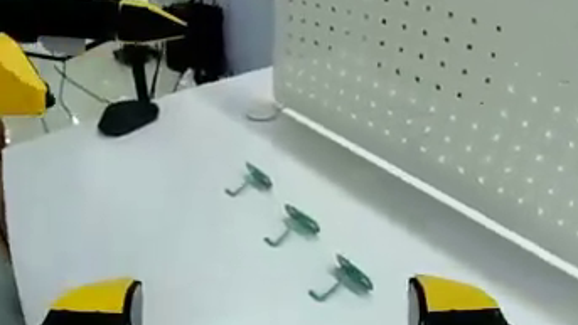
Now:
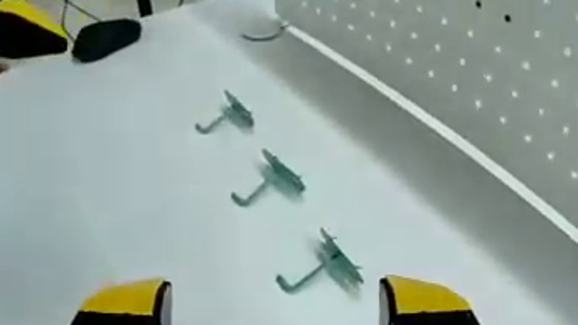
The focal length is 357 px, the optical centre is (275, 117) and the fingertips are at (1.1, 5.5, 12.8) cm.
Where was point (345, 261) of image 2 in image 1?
[358, 274]
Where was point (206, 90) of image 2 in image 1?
[224, 161]
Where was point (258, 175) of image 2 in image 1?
[282, 225]
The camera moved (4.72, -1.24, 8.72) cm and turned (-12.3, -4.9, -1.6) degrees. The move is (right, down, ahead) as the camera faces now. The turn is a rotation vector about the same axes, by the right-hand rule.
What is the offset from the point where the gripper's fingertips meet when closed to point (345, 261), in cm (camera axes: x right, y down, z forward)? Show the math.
In image 1: (358, 274)
Lens distortion: too large to triangulate
Estimated depth ~ 19.8 cm
Right of the camera ~ 4.2 cm
Down from the camera ~ 8.6 cm
Offset = (right, down, depth) - fingertips = (4.2, 8.6, 19.8) - (1.1, 5.5, 12.8) = (3.1, 3.1, 7.0) cm
Between the fingers? no
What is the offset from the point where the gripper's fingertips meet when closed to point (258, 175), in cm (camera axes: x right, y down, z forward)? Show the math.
In image 1: (282, 225)
Lens distortion: small
With the camera's turn undone = (282, 225) rotated by (12.3, 4.9, 1.6) degrees = (310, 146)
Shift in x = 310 - 258 = 52 px
Pixels from centre = 310 - 275 = 35 px
Depth = (focal length * move right - pixels from centre * move ahead) / shift = (357 * 4.72 - 35 * 8.72) / 52 = (1685.04 - 305.2) / 52 = 1379.84 / 52 = 26.5 cm
Right of the camera = (x - centre x) * depth / focal length = (258 - 275) * 26.5 / 357 = -1.3 cm
Down from the camera = (y - centre y) * depth / focal length = (175 - 117) * 26.5 / 357 = 4.3 cm
Offset = (right, down, depth) - fingertips = (-1.3, 4.3, 26.5) - (1.1, 5.5, 12.8) = (-2.4, -1.2, 13.7) cm
Between the fingers? no
